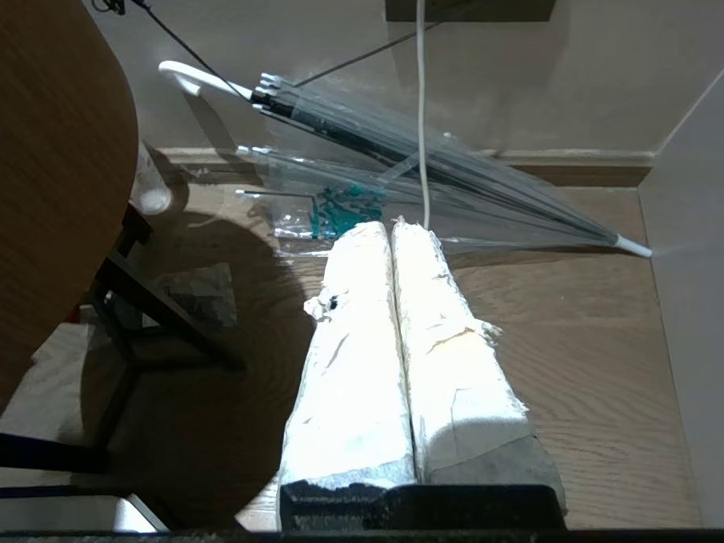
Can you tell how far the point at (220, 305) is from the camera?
30.5 inches.
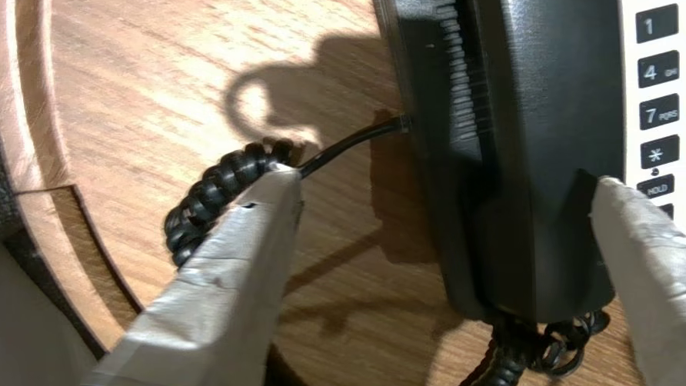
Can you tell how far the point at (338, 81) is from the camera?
8.4 inches.
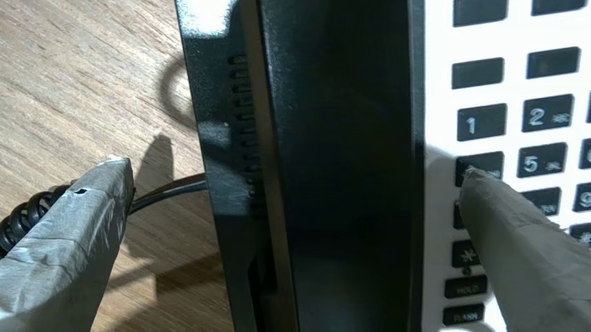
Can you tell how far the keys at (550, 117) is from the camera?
6.1 inches.
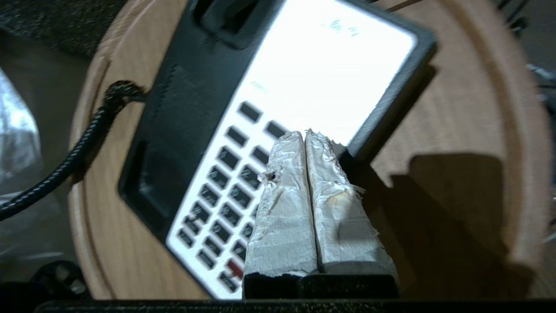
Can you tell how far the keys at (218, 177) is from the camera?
7.5 inches.
